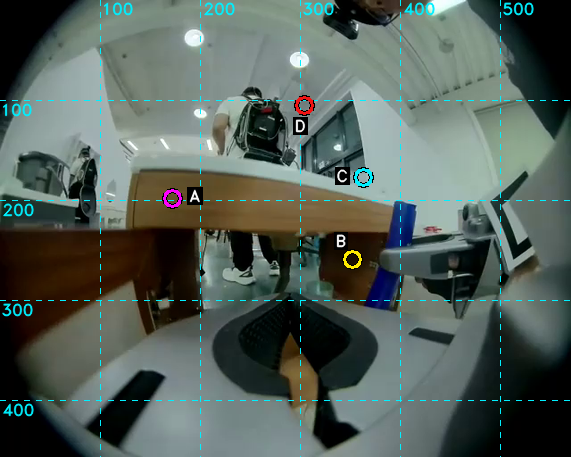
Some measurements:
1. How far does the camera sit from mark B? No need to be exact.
46cm
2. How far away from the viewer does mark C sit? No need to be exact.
310cm
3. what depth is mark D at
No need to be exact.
410cm
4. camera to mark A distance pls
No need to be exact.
13cm
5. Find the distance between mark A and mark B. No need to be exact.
52cm
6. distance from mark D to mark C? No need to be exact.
376cm
